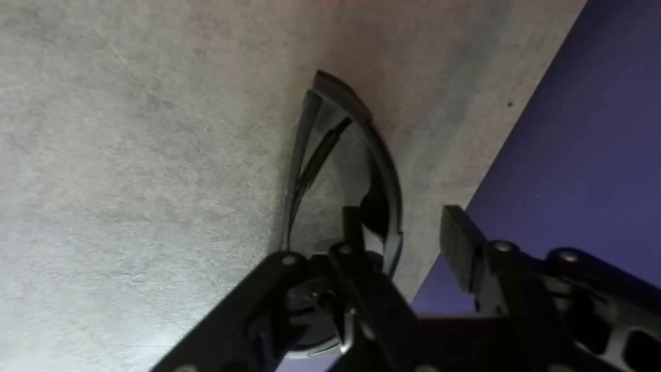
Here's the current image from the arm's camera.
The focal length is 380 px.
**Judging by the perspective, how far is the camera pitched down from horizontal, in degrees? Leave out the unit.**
51

